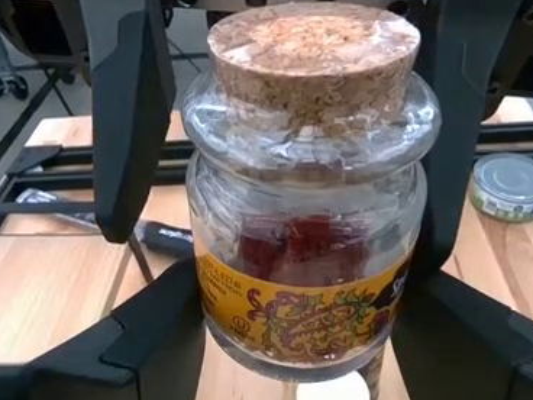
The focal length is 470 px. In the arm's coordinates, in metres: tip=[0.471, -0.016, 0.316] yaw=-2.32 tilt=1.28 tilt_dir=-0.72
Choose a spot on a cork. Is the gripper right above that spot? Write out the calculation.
Cork: at (313, 60)
Spot straight below the gripper: (300, 275)
Error right in the image ≈ 0.003 m
Error up in the image ≈ -0.016 m, ignoring height (the point only appears above the landing spot because of the viewpoint)
Image right, in the arm's axes = (cos(yaw), sin(yaw)) = (cos(-2.32), sin(-2.32)) = (-0.681, -0.732)
Image up, in the arm's axes = (-sin(yaw), cos(yaw)) = (0.732, -0.681)
Move = error right × image right + error up × image up = 0.003 × (-0.681, -0.732) + (-0.016) × (0.732, -0.681) = (-0.014, 0.009) m
Goal = tip + move = (0.471, -0.016) + (-0.014, 0.009) = (0.457, -0.007) m
Distance to move = √((-0.014)² + 0.009²) = 0.017 m
Lined up (within 0.02 m)? 0.017 < 0.02, so yes
